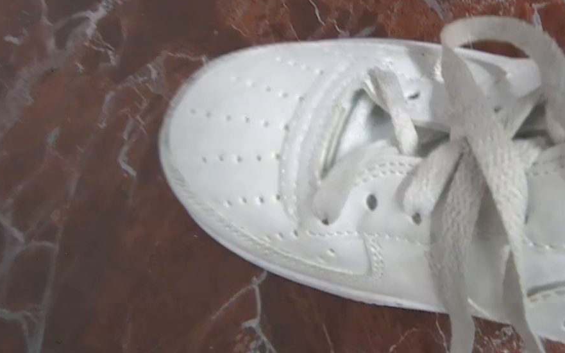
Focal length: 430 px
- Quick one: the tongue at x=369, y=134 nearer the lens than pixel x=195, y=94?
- yes
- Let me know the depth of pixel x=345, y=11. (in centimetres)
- 21.6 cm
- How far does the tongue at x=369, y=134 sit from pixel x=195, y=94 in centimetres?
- 7.1 cm
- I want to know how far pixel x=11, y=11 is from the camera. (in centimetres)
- 29.3 cm
